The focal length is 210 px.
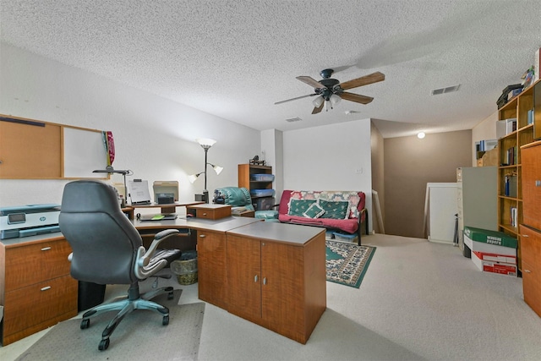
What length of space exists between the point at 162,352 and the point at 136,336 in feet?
1.07

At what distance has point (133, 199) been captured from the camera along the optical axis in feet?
8.20

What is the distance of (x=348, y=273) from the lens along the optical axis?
106 inches

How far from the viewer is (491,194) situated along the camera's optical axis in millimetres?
3113

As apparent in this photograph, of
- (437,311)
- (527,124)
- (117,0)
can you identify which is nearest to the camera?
(117,0)

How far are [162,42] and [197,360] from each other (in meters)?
2.57

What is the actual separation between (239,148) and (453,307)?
13.6ft

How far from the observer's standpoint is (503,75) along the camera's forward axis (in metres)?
2.52

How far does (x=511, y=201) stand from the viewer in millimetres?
2873

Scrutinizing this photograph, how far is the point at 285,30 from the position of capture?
1.77 meters

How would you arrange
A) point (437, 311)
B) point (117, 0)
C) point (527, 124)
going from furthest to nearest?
1. point (527, 124)
2. point (437, 311)
3. point (117, 0)

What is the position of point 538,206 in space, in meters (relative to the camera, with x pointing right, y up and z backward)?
(2.32, -0.23, -1.83)

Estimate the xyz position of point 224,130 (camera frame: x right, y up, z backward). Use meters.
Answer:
(-0.95, 1.03, -4.35)

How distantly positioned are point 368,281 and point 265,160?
3.69m

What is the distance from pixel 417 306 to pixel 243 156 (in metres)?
3.93

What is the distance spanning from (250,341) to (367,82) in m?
2.55

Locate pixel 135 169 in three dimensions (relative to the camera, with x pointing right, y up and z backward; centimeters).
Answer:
(-183, 15, -286)

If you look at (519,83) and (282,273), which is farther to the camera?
(519,83)

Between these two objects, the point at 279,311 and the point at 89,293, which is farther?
the point at 89,293

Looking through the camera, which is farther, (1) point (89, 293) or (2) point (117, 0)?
(1) point (89, 293)

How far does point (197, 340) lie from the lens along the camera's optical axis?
1585mm

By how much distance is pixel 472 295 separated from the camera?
2.16 metres

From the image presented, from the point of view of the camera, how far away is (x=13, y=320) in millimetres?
1554
